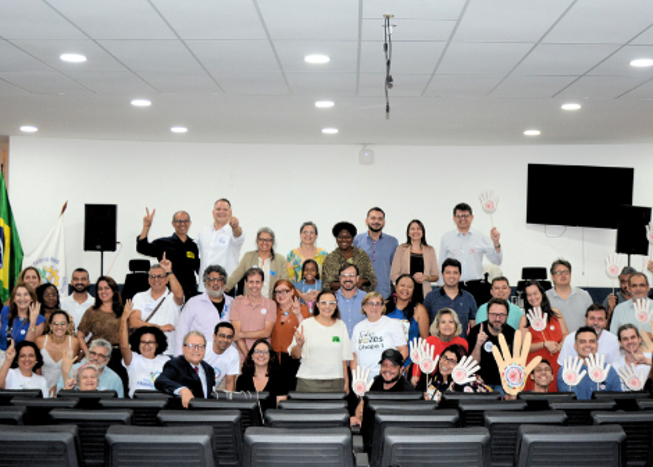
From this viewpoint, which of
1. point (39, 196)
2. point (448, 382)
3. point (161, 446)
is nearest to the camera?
point (161, 446)

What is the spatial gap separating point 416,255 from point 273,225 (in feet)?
12.7

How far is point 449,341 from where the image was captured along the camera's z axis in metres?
6.17

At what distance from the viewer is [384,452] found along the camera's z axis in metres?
2.87

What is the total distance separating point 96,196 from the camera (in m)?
11.5

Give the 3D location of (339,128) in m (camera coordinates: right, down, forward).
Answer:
(0.17, -1.37, 9.99)

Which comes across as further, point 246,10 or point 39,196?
point 39,196

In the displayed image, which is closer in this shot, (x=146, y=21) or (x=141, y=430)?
(x=141, y=430)

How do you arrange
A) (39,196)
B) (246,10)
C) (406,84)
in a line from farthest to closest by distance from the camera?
1. (39,196)
2. (406,84)
3. (246,10)

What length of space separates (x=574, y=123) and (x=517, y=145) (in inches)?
86.4

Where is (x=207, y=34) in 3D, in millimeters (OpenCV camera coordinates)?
(-830, -1397, 5382)

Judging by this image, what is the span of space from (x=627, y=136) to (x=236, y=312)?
21.0 ft

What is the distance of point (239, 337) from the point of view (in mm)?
6620

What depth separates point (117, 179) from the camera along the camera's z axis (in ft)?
37.9

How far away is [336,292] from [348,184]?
14.9 feet

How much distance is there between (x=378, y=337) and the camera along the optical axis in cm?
629

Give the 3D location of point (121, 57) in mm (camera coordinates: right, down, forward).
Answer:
(-1626, -1398, 6142)

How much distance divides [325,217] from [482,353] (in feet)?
18.8

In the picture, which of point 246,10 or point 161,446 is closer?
point 161,446

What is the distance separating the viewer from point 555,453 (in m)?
2.87

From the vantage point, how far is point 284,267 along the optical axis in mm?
8232

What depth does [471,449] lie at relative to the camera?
2.87 m

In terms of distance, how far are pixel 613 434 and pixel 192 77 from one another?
198 inches
